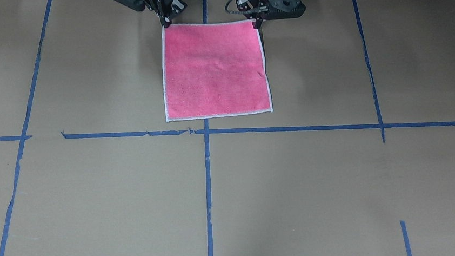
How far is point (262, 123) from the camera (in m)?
0.846
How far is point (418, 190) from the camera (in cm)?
80.2
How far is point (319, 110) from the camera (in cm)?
86.7
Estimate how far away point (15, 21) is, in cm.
92.9
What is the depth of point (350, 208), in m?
0.779
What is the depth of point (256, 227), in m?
0.756
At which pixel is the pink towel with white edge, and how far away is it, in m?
(214, 70), 0.893 m
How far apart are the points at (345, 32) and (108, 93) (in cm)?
60.4
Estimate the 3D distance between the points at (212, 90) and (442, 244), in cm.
57.7
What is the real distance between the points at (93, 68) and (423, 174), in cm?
78.3
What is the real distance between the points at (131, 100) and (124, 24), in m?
0.210
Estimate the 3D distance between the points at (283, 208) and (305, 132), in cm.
17.3
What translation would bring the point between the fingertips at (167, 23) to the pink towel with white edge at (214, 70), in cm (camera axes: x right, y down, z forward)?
10.8, 10.7, 2.5
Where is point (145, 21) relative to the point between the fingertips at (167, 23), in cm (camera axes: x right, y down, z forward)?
-6.8, -1.8, 7.2
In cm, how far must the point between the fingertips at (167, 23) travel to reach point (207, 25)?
11.8
